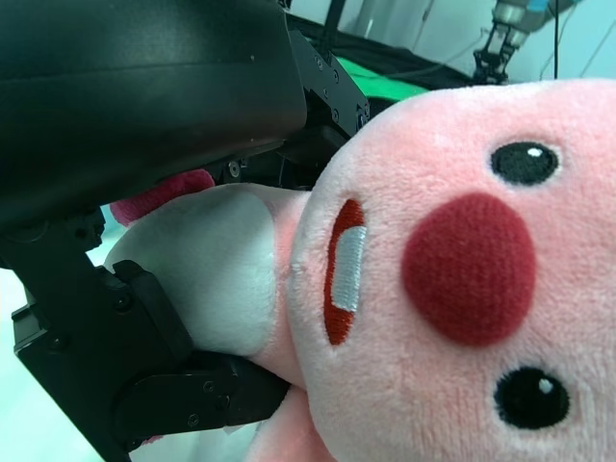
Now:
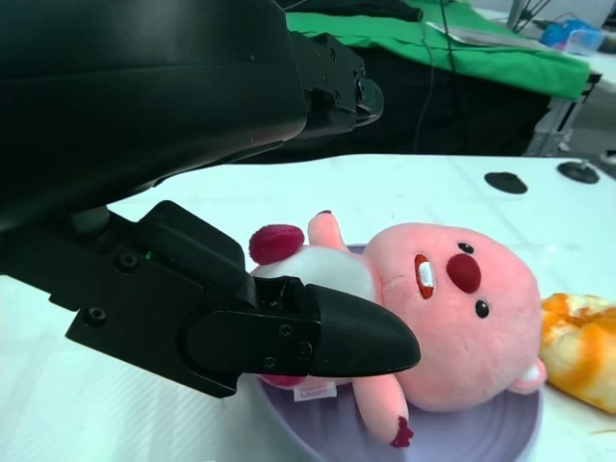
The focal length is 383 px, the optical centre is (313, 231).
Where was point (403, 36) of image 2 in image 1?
hidden
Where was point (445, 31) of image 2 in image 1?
hidden
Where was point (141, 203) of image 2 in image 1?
hidden
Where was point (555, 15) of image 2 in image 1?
out of view
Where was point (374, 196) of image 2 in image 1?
hidden
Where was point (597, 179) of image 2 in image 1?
out of view
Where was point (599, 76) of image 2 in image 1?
out of view
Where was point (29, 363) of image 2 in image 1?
hidden
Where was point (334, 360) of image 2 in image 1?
on the gripper
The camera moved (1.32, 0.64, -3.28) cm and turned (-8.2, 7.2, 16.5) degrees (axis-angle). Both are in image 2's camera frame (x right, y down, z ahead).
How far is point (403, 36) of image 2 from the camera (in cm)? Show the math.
Same point in image 1: hidden, so can't triangulate
Estimated depth ≈ 77.1 cm
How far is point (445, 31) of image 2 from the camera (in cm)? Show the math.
Same point in image 1: hidden, so can't triangulate
Estimated depth ≈ 86.4 cm
